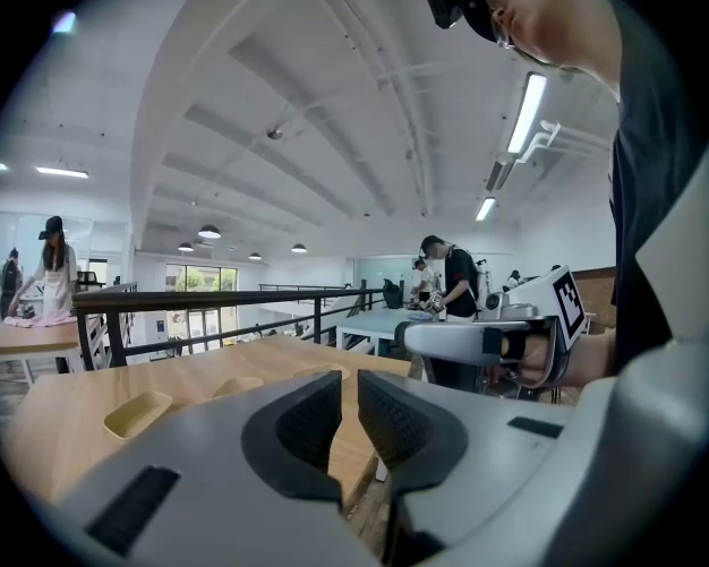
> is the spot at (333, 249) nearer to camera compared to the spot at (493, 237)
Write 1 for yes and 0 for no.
0
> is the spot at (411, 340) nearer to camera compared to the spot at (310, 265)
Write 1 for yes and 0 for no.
1
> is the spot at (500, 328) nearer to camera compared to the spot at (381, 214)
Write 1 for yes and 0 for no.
1
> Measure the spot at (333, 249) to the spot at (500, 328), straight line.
Best guess: 6.9 metres.
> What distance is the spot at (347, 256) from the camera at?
Its depth is about 6.6 metres.
